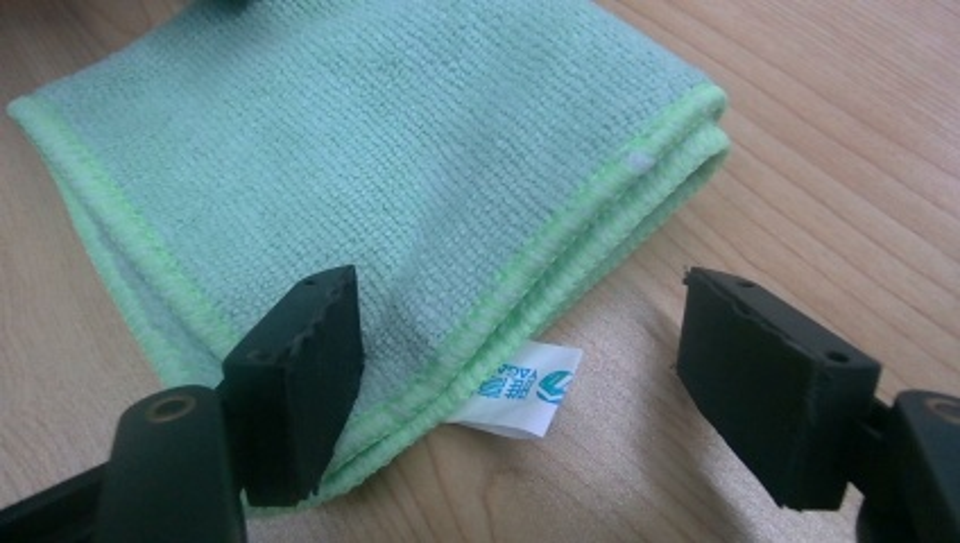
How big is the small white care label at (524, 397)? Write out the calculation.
Real size ≈ 2.6 cm
Endpoints: (491, 430), (573, 349)
Size in the image = sqrt((573 - 491)^2 + (430 - 349)^2) = 115 px
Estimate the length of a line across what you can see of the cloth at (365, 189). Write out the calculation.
Real size ≈ 14.0 cm
Endpoints: (131, 324), (638, 34)
Size in the image = sqrt((638 - 131)^2 + (324 - 34)^2) = 584 px
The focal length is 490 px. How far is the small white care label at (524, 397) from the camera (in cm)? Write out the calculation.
Distance from the camera = focal length * real size / size in the image = 490 * 2.6 / 115 = 11.1 cm
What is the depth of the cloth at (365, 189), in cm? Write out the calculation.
Distance from the camera = focal length * real size / size in the image = 490 * 14.0 / 584 = 11.7 cm
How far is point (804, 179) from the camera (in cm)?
12.8
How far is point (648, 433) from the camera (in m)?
0.103
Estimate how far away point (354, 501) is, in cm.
9.9
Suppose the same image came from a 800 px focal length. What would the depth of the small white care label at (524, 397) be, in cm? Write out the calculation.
Distance from the camera = focal length * real size / size in the image = 800 * 2.6 / 115 = 18.1 cm
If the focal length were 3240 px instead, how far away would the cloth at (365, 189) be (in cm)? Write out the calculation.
Distance from the camera = focal length * real size / size in the image = 3240 * 14.0 / 584 = 77.7 cm
